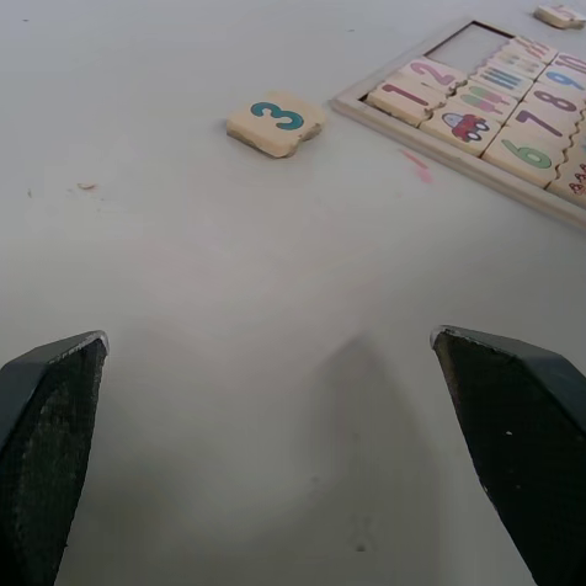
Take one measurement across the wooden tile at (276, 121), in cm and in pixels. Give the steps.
True size ≈ 2.7 cm
Endpoints: (247, 107), (309, 138)
Size in the image = √((309 − 247)² + (138 − 107)²) = 69 px
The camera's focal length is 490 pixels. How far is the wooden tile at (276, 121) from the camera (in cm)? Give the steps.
Distance = focal length × true size ÷ size in the image = 490 × 2.7 ÷ 69 = 19.2 cm
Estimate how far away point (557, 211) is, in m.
0.178
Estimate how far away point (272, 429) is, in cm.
10.1
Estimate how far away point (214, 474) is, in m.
0.093
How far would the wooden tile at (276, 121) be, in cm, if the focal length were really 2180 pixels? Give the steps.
Distance = focal length × true size ÷ size in the image = 2180 × 2.7 ÷ 69 = 85.3 cm
